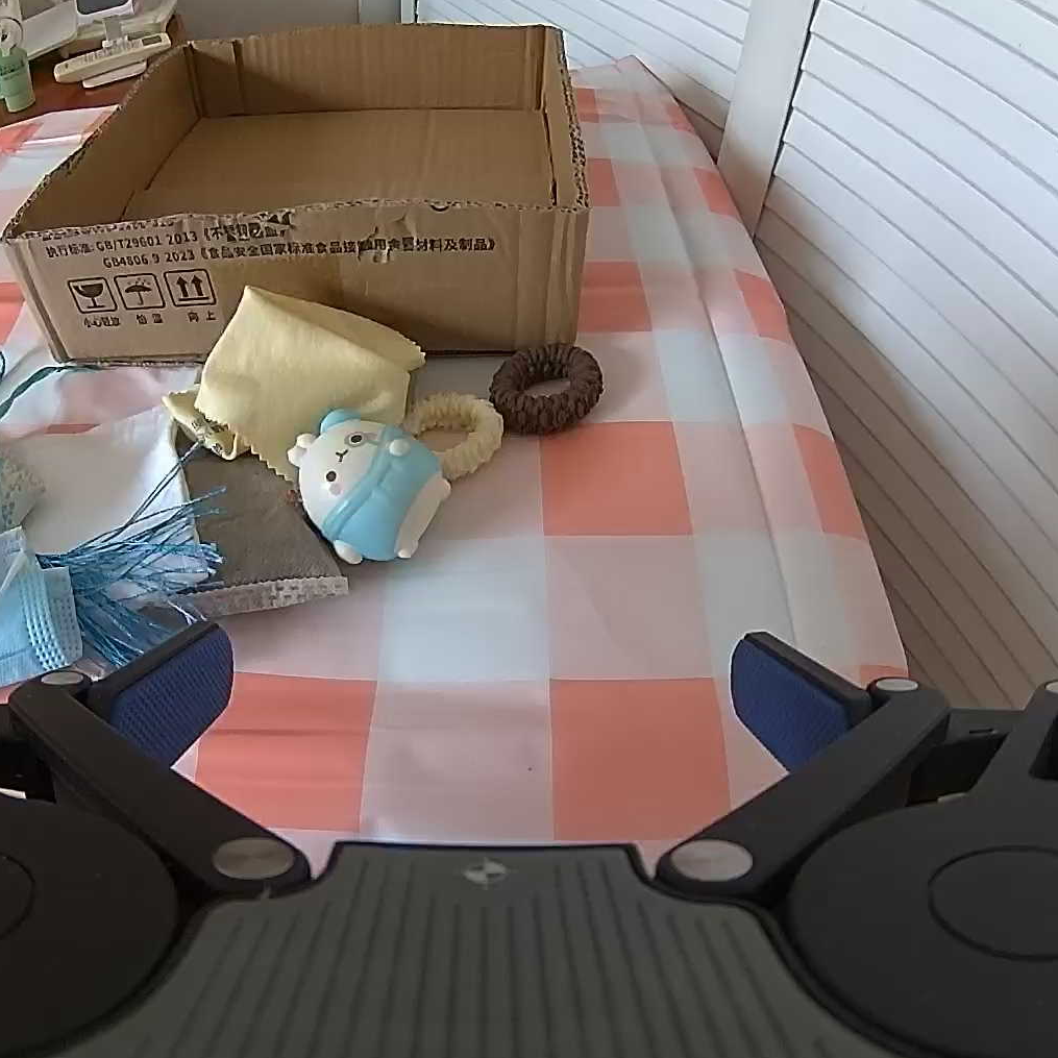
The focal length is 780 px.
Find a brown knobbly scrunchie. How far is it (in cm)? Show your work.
Location: (531, 414)
Endpoints: (494, 406), (601, 371)
Apparent span = √((601 − 494)² + (406 − 371)²) = 113 px
Physical span ≈ 4.7 cm
Depth = focal length × physical span ÷ apparent span = 780 × 4.7 ÷ 113 = 32.4 cm
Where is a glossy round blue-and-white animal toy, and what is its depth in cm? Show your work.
Location: (374, 485)
Endpoints: (322, 420), (417, 545)
Apparent span = √((417 − 322)² + (545 − 420)²) = 157 px
Physical span ≈ 5.5 cm
Depth = focal length × physical span ÷ apparent span = 780 × 5.5 ÷ 157 = 27.3 cm
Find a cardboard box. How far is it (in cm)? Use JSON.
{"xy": [392, 174], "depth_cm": 42.6}
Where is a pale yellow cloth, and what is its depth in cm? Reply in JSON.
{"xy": [288, 363], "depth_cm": 28.7}
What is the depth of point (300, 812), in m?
0.212
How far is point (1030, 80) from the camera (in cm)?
25.8
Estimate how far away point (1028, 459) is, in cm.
33.4
